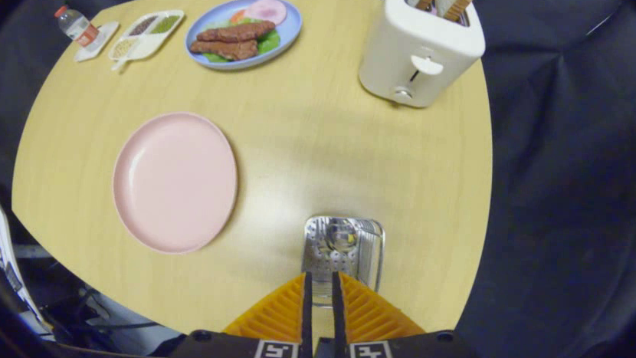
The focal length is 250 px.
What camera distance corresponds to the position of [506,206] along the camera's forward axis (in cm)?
67.3

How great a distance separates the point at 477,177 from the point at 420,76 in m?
0.203

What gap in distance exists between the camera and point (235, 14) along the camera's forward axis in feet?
1.104

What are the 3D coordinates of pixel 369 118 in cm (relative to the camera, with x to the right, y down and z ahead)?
(7.3, -9.9, 33.6)

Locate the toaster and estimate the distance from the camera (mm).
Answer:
(417, 47), 211 mm

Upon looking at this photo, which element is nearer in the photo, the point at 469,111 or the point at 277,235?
the point at 277,235

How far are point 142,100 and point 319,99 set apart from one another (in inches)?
12.21

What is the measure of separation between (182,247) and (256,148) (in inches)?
7.20

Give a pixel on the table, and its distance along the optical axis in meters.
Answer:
(324, 136), 0.329 meters

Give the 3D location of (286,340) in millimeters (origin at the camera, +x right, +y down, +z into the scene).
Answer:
(-14, 73, 76)

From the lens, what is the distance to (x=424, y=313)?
0.291m

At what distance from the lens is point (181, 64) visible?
1.107 feet

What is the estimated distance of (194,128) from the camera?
1.013 ft

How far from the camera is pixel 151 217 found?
0.288 m

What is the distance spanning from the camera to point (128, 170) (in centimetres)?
29.0

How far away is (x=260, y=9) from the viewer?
0.334 m

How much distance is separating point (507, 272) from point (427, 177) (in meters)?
0.665

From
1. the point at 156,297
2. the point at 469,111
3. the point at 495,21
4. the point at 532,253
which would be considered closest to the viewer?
the point at 156,297
